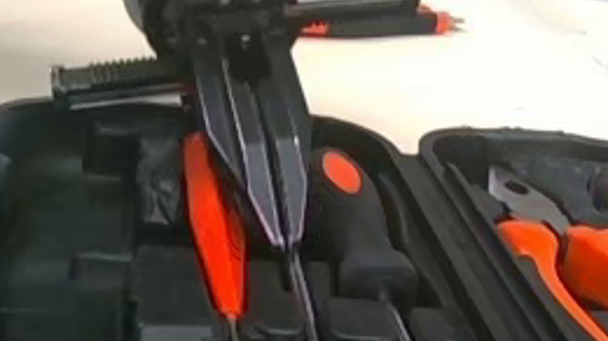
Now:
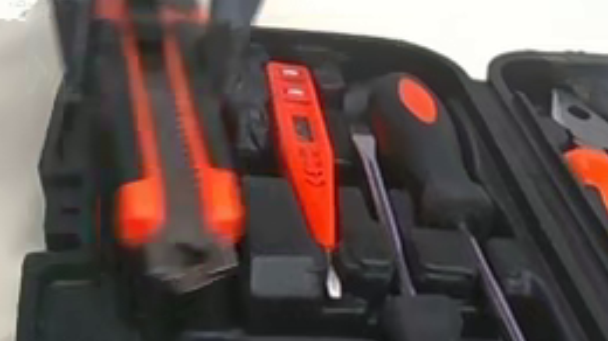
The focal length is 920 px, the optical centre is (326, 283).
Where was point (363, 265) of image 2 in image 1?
[268, 335]
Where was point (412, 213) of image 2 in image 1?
[330, 284]
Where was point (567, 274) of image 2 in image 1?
out of view
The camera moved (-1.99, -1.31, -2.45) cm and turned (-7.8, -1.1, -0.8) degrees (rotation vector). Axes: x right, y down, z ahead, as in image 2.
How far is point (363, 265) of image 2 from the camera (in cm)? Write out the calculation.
Match in image 1: (268, 335)
Lens distortion: small
Without the rotation = (268, 335) rotated by (7.8, 1.1, 0.8) degrees = (286, 209)
Parallax in x = 286 - 363 = -77 px
Pixels from centre = 286 - 326 = -40 px
Depth = (focal length · move right - pixels from centre · move ahead) / parallax = (920 · (-1.99) - (-40) · (-2.45)) / (-77) = (-1830.8 - 98) / (-77) = -1928.8 / (-77) = 25.0 cm
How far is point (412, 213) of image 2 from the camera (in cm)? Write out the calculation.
Match in image 1: (330, 284)
Lens distortion: small
Without the rotation = (330, 284) rotated by (7.8, 1.1, 0.8) degrees = (349, 158)
Parallax in x = 349 - 412 = -63 px
Pixels from centre = 349 - 326 = 23 px
Depth = (focal length · move right - pixels from centre · move ahead) / parallax = (920 · (-1.99) - 23 · (-2.45)) / (-63) = (-1830.8 - (-56.35)) / (-63) = -1774.45 / (-63) = 28.2 cm
